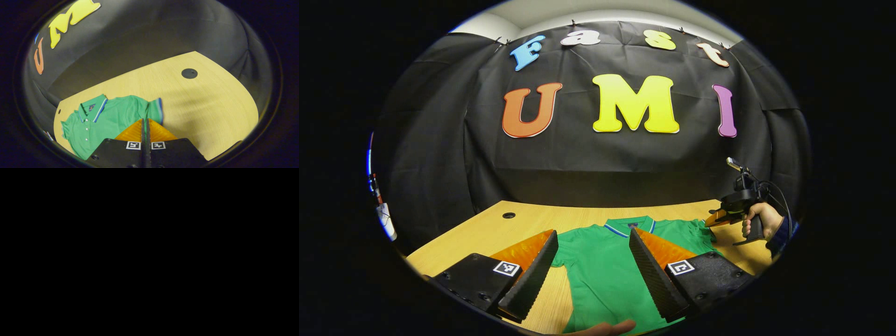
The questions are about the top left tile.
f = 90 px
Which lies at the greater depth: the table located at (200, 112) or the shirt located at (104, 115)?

The shirt

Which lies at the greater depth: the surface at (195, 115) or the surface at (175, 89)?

The surface at (175, 89)

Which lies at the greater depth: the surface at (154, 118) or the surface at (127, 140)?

The surface at (154, 118)

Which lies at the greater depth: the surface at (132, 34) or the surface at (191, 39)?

The surface at (191, 39)

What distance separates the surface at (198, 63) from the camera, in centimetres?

About 25.9 centimetres

